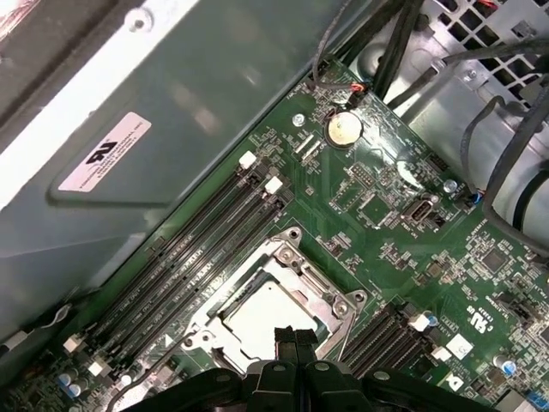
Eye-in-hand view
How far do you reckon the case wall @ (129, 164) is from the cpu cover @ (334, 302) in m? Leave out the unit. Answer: 0.141
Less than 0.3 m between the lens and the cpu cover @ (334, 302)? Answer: Yep.
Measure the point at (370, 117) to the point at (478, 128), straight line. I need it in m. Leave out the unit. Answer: 0.076
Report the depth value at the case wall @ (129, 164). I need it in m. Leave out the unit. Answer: 0.117
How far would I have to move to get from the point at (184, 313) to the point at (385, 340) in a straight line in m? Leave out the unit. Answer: 0.124
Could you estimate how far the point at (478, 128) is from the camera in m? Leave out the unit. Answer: 0.220
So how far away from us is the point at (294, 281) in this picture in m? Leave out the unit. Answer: 0.201
